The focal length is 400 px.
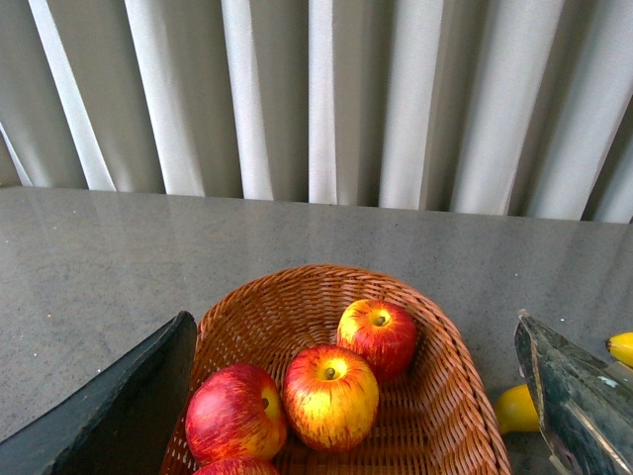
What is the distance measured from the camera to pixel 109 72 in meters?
0.62

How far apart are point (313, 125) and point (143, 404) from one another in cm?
59.8

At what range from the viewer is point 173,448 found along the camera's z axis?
269mm

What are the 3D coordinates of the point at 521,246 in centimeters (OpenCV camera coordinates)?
(31.0, 0.5, 59.2)

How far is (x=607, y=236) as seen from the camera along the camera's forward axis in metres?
0.62

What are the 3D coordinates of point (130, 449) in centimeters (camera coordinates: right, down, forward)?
(-3.4, 3.8, 7.2)

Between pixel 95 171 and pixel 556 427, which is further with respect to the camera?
pixel 95 171

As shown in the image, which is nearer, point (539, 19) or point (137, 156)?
point (539, 19)

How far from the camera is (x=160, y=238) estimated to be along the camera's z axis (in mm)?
619

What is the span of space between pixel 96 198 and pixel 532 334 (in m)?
0.81

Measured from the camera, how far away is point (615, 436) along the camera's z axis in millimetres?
69

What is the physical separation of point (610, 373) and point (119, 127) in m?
0.75

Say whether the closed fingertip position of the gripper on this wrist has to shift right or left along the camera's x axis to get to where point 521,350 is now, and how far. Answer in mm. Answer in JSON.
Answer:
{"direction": "right", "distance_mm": 42}

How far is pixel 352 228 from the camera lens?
2.105ft

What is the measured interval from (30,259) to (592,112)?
2.786 feet

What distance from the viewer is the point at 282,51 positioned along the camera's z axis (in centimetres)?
58.9

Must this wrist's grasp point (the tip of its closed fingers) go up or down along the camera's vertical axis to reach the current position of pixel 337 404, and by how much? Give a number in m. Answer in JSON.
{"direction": "down", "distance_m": 0.090}

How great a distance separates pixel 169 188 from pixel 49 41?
0.28 metres

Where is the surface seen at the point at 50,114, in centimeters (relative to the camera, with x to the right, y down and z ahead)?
(-47.7, -23.3, 70.4)

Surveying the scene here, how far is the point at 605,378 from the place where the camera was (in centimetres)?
7.3

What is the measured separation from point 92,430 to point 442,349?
0.31 metres

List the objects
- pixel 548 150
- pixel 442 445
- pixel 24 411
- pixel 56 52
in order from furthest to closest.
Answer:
pixel 548 150 → pixel 56 52 → pixel 24 411 → pixel 442 445

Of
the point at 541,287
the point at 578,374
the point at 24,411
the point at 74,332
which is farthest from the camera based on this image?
the point at 541,287

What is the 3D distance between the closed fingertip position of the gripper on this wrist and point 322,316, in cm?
33.3

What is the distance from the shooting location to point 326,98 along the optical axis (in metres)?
0.59

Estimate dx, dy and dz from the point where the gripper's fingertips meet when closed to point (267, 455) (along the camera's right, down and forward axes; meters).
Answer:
(-0.041, 0.120, 0.160)

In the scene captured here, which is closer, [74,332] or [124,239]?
[74,332]
